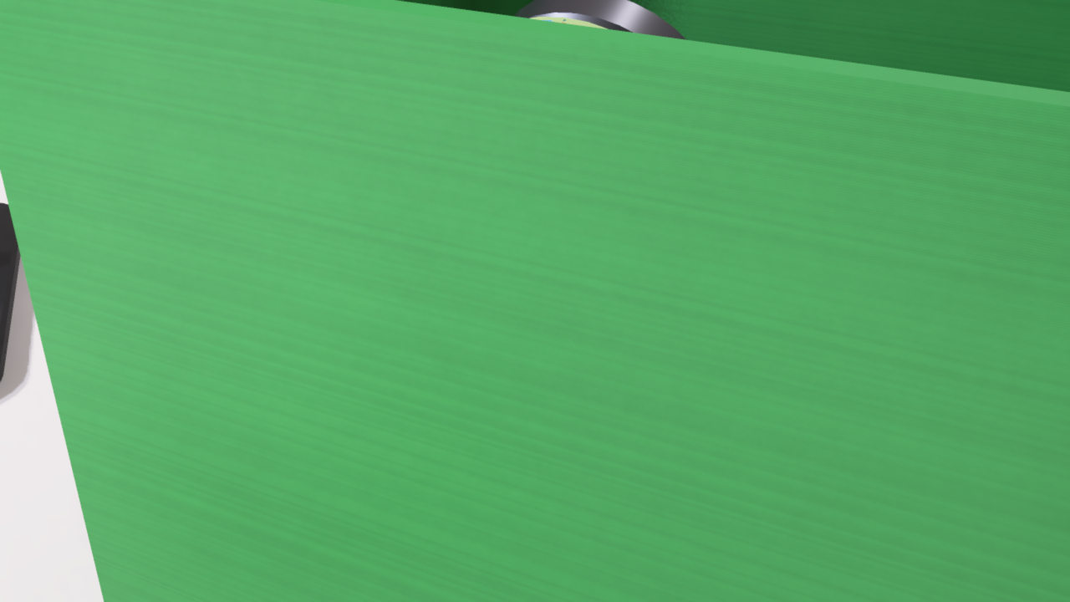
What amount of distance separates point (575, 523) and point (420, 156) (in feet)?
0.233

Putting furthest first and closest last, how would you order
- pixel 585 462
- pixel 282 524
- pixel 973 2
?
pixel 973 2, pixel 282 524, pixel 585 462

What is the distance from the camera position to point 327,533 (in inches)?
8.35

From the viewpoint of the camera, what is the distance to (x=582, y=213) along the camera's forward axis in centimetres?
15.3

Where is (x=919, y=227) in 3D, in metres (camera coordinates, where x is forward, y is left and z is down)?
(0.133, -0.051, -0.010)

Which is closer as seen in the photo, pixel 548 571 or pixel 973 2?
pixel 548 571

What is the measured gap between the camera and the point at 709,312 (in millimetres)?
152

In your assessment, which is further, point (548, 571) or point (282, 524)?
point (282, 524)

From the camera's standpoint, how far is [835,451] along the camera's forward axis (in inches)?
6.02

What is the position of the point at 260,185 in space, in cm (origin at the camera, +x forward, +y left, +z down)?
(17.8, 4.8, -2.0)

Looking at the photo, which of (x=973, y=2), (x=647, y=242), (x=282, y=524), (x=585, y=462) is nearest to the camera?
(x=647, y=242)

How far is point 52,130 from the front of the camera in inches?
7.63

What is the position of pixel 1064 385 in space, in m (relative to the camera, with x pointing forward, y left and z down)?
(0.134, -0.070, 0.011)

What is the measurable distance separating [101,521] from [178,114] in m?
0.118

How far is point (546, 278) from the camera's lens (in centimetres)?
16.1

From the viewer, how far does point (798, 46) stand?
12.56 inches

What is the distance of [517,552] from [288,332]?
0.197 ft

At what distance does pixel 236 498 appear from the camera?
0.220m

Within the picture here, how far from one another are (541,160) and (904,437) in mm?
67

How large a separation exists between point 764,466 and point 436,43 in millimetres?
83

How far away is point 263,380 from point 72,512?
22.3cm

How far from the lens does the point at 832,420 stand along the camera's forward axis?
15.1 cm

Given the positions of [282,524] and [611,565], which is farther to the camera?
[282,524]
